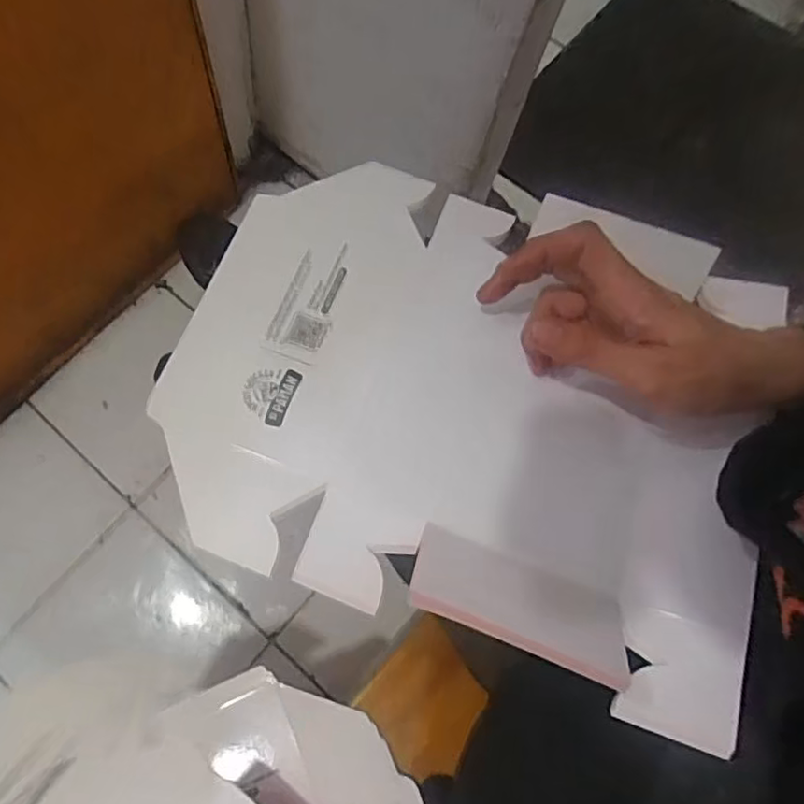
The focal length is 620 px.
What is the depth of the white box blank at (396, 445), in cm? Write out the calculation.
Edge pixels: (155, 384), (750, 622)
True span: about 37.8 cm
Apparent span = sqrt((750 - 155)^2 + (622 - 384)^2) = 641 px
Distance = focal length * true span / apparent span = 620 * 37.8 / 641 = 36.6 cm
